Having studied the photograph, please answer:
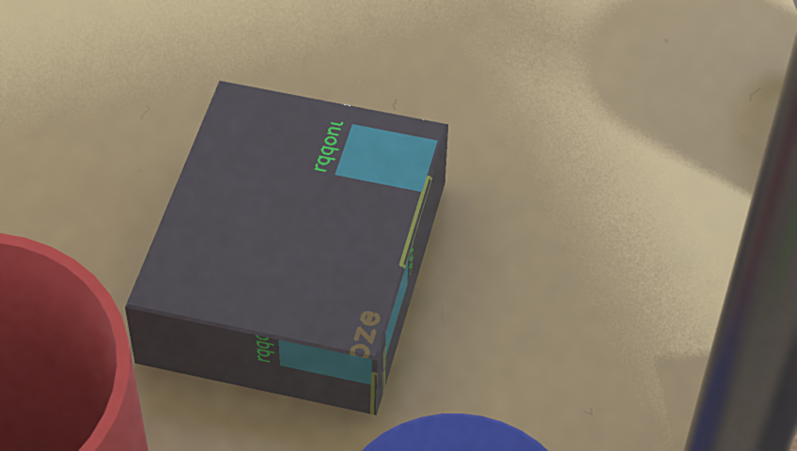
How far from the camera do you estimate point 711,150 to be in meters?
0.60

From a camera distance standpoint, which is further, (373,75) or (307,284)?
(373,75)

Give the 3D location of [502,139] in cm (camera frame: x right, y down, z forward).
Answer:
(3.5, -2.9, 59.9)

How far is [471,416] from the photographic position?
0.41m

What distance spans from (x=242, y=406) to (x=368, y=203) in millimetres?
72

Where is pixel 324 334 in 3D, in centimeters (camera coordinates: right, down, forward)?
(-2.1, 3.1, 51.1)

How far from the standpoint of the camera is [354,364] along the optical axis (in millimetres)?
511

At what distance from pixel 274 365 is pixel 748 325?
0.23 meters

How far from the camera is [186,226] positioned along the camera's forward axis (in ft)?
1.75

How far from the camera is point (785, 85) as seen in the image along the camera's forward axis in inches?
10.89

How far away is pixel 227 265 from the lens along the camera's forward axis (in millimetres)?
526

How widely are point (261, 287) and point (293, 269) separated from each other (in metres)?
0.01

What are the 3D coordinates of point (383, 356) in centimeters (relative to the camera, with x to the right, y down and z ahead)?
(-0.4, 3.8, 51.9)

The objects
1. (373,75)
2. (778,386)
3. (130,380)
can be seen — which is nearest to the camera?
(778,386)

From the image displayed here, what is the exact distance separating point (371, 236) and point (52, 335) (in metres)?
0.11

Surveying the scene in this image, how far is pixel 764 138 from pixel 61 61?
0.24 metres

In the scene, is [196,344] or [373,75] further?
[373,75]

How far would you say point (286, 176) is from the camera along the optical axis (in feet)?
1.80

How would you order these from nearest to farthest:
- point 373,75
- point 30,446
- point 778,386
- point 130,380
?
1. point 778,386
2. point 130,380
3. point 30,446
4. point 373,75

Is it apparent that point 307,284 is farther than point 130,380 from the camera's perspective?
Yes

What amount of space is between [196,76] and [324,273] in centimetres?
12.1

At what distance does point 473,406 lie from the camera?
1.749 feet

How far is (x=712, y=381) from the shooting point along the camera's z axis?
0.34 meters
